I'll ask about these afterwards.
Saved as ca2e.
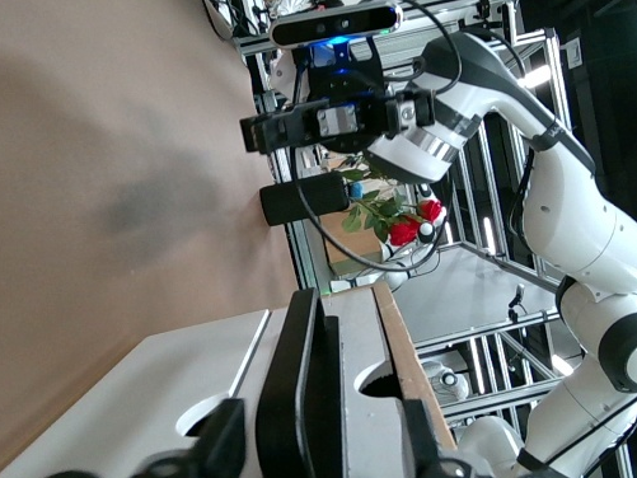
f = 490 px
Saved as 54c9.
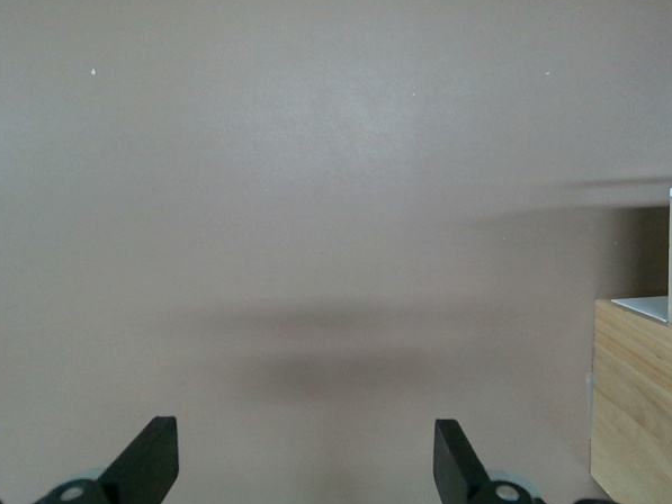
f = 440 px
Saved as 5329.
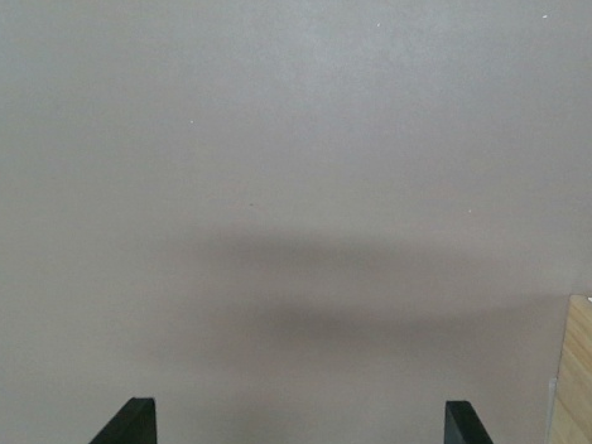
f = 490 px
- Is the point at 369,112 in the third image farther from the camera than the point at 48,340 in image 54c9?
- nope
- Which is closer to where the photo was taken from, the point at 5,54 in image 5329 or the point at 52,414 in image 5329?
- the point at 5,54 in image 5329
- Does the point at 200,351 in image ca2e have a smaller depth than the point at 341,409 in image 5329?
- yep
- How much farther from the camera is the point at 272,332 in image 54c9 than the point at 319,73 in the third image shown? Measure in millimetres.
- 86 millimeters
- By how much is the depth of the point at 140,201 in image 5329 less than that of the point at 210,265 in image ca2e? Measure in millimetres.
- 118 millimeters
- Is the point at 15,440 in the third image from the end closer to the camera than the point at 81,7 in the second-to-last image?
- yep
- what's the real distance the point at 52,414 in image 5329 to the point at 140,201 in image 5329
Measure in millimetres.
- 300 millimeters
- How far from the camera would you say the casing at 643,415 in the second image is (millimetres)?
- 490 millimeters
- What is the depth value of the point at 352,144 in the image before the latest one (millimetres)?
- 553 millimeters
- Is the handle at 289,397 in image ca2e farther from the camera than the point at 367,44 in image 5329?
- nope
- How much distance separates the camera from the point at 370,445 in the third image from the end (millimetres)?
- 174 millimeters
